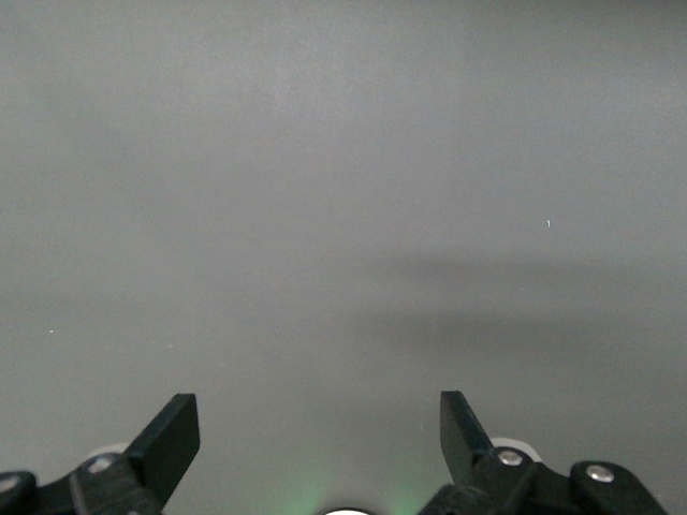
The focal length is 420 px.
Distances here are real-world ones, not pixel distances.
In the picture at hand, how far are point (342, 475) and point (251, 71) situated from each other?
0.591 metres

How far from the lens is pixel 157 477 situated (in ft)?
0.394

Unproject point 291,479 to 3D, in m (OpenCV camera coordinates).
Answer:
(-0.087, 0.342, 0.651)

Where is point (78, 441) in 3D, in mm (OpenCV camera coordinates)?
(-432, 290, 665)

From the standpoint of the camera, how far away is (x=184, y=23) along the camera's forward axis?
49.4cm

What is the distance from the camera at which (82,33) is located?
0.506m

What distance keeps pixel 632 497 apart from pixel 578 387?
562 millimetres

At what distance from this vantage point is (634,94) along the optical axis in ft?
1.555

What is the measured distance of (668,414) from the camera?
0.572m

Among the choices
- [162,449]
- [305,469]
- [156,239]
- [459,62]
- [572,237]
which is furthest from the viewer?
[305,469]

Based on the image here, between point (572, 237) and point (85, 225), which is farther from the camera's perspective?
point (85, 225)

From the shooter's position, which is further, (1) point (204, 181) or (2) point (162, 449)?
(1) point (204, 181)

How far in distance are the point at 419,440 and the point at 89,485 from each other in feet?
1.911

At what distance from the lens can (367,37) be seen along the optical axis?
0.481m

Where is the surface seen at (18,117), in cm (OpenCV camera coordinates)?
(-42.8, -18.9, 53.9)

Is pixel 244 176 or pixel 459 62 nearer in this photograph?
pixel 459 62

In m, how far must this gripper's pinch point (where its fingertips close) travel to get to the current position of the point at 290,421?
0.498

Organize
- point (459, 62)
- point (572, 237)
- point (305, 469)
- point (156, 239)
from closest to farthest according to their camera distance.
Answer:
point (459, 62) → point (572, 237) → point (156, 239) → point (305, 469)

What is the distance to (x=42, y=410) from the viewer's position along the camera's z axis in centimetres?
65.4

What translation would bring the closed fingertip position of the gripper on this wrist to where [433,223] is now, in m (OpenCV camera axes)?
(0.120, -0.111, 0.367)

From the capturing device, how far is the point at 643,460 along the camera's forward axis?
0.593 m

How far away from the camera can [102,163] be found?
0.546 meters

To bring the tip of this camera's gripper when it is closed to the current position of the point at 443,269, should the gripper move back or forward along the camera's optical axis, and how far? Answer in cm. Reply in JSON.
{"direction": "forward", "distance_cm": 38.1}

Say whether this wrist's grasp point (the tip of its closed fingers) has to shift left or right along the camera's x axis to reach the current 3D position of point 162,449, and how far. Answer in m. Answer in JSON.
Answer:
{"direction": "left", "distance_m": 0.045}

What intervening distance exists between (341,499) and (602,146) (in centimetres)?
62.2

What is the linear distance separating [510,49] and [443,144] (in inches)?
4.95

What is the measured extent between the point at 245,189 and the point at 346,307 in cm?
20.6
